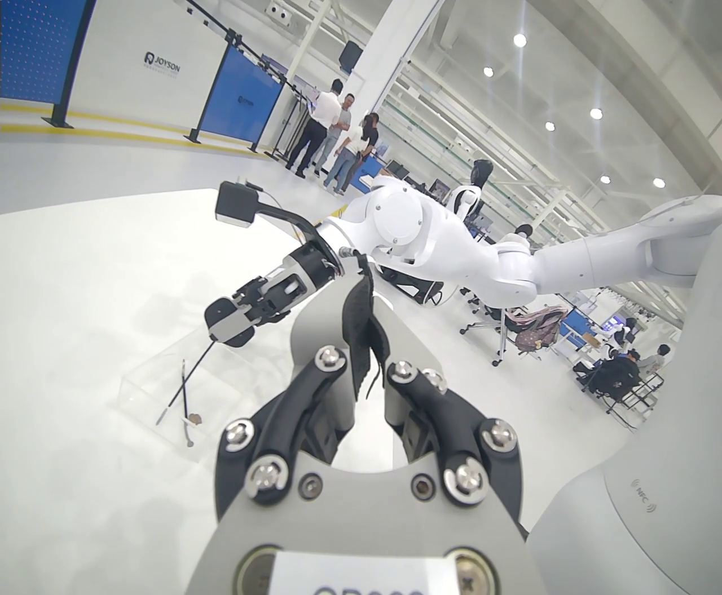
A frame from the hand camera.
**Question:** Would you say the spot at pixel column 387, row 74 or the spot at pixel column 443, row 61 is farther from the camera? Tell me briefly.
**Answer:** The spot at pixel column 443, row 61, I'd say.

**Question:** Say the depth of the spot at pixel column 559, row 204. Answer in a sentence.
**Answer:** The spot at pixel column 559, row 204 sits about 501cm away.

**Question:** Who's farther from the camera here, the spot at pixel column 621, row 43 or the spot at pixel column 497, row 221? Answer in a sentence.
**Answer:** The farther one is the spot at pixel column 497, row 221.

**Question:** Report the depth value at the spot at pixel column 449, row 176. Tell me briefly.
**Answer:** 529cm or so.

**Question:** Say the depth of the spot at pixel column 382, row 443. Answer in a sentence.
**Answer:** The spot at pixel column 382, row 443 sits about 38cm away.

**Question:** dist the spot at pixel column 621, row 43 to the spot at pixel column 497, row 221? Answer in a sentence.
**Answer:** I get 308cm.

